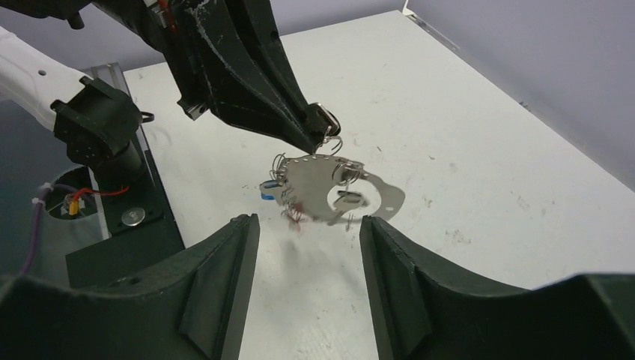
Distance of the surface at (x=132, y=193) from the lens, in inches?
About 18.2 in
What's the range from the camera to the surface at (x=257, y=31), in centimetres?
About 19.9 cm
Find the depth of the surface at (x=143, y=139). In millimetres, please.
About 534 mm
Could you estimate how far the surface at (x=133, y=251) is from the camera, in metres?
About 0.416 m
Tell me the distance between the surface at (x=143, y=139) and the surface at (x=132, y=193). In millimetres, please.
About 114 mm
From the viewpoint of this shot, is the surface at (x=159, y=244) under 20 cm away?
No
